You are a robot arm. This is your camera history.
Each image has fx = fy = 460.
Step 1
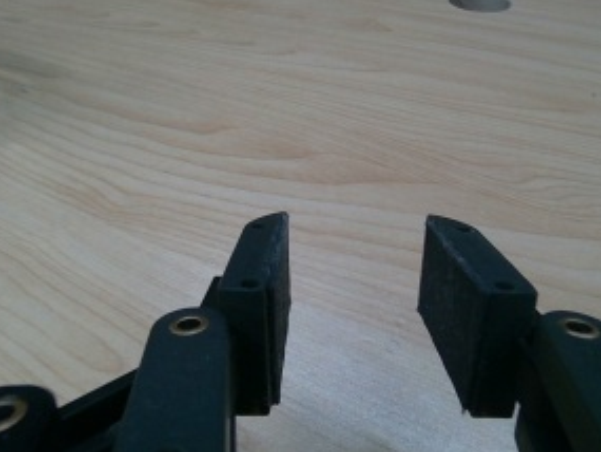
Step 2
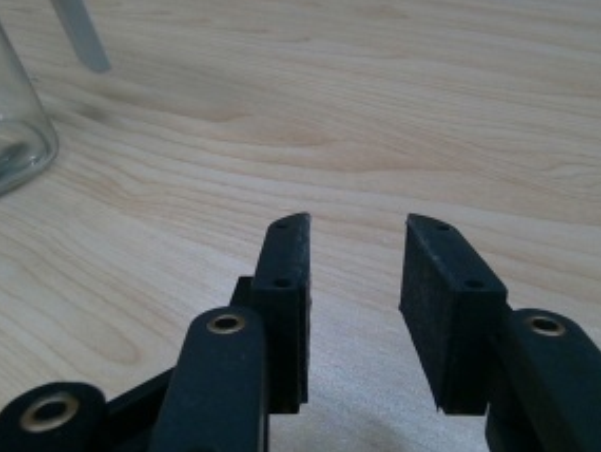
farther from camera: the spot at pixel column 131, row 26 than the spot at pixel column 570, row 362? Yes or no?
Yes
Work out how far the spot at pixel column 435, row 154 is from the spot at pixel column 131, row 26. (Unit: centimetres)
25.1
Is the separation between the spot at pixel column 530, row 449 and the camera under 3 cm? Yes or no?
No
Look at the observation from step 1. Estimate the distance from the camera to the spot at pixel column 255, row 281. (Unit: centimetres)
7.9
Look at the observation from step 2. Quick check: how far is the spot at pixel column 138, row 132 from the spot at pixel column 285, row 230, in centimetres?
17.2
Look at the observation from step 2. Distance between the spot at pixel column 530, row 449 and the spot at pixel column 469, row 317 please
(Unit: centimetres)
2.1
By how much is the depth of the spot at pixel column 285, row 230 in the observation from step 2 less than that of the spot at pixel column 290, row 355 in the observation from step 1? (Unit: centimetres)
5.5
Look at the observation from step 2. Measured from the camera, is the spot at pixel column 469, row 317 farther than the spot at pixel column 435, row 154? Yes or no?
No
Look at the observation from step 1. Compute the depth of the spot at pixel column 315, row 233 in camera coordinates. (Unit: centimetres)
19.6
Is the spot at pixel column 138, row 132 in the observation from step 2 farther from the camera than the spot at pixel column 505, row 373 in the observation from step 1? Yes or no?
Yes
